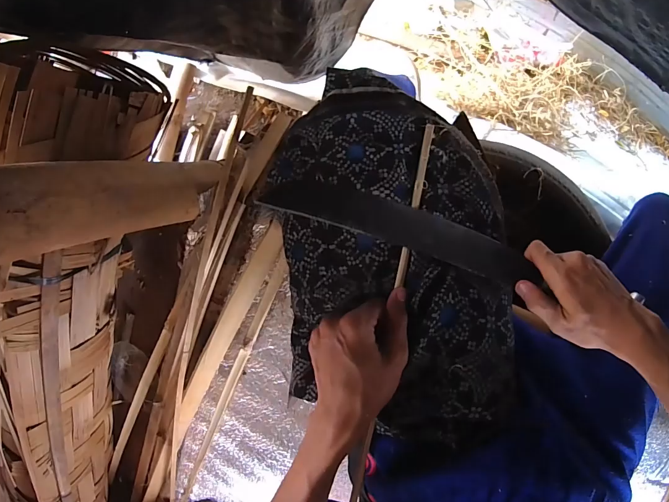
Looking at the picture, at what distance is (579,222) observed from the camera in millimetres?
545

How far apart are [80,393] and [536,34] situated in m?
1.28

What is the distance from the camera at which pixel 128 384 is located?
649mm

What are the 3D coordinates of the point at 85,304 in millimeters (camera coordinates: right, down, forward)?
(-349, 74, 442)

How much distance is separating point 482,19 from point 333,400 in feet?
3.36

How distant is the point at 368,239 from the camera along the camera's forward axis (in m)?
0.34

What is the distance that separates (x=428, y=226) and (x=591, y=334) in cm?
18.1

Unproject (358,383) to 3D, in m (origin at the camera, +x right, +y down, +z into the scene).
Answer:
(0.017, 0.104, 0.287)

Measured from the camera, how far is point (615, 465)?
0.885 feet

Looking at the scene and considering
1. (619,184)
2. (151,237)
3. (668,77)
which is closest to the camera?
(668,77)

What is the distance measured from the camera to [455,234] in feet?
1.10

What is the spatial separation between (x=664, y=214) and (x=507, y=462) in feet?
1.39

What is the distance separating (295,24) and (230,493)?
841 mm

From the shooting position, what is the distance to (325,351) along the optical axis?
307 millimetres

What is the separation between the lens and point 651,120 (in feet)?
2.50

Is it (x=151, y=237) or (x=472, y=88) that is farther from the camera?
(x=472, y=88)

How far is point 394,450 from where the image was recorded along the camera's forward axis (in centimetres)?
34.6

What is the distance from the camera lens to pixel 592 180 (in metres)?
0.77

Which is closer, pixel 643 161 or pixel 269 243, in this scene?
pixel 269 243

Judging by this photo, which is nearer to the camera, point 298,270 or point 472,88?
point 298,270

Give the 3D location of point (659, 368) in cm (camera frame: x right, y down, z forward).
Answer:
(27.2, 10.3, 22.3)

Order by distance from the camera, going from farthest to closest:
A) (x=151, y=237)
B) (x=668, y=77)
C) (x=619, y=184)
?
(x=619, y=184) → (x=151, y=237) → (x=668, y=77)

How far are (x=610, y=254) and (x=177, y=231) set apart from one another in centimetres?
65.3
